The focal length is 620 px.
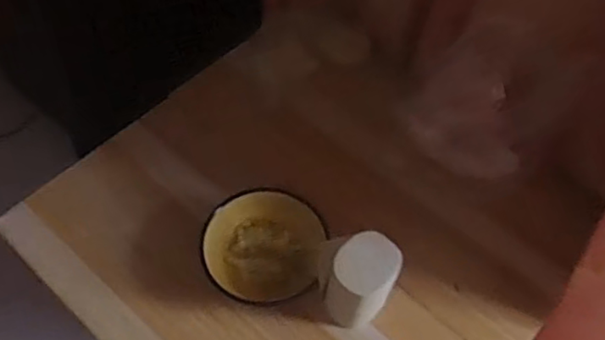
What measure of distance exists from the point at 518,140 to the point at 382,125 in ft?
0.695

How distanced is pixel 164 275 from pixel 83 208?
173 mm

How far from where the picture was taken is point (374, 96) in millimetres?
1025

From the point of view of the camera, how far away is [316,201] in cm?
94.6

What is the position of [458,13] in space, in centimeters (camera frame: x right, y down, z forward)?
(24.6, -24.8, 97.8)

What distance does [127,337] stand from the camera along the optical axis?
2.758 ft

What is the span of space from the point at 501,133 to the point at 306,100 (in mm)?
314

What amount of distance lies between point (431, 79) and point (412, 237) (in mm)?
246

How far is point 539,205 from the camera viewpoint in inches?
37.40

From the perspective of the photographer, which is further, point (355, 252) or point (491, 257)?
point (491, 257)

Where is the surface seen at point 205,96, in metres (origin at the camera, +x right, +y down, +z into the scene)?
(-0.162, -0.123, 1.038)

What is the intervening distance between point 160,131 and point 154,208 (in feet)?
0.453

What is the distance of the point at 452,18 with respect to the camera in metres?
0.992

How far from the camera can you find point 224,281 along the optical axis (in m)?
0.843

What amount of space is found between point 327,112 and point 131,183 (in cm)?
33.4

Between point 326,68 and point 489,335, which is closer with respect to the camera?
point 489,335

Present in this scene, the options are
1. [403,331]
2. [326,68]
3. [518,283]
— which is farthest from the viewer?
[326,68]

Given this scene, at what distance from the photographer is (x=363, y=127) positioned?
39.64 inches

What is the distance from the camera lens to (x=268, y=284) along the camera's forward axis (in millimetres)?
872

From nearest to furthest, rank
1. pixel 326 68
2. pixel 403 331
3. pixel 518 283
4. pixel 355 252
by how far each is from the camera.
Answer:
pixel 355 252, pixel 403 331, pixel 518 283, pixel 326 68

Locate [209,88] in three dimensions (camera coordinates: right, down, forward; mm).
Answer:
(-156, -137, 1043)

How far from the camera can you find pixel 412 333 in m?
0.859
